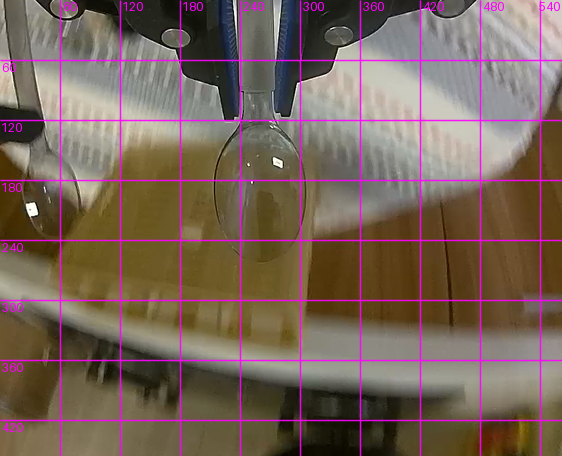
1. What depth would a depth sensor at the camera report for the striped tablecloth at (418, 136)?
251 mm
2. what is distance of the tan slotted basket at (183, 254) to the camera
221 mm
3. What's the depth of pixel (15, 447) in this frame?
749 mm
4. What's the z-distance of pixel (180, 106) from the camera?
260 mm
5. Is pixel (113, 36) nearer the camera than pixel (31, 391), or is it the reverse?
Pixel (113, 36)
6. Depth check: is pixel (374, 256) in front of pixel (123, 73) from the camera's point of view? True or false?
False
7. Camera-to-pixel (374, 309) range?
420 mm
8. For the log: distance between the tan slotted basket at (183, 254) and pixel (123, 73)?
148 mm
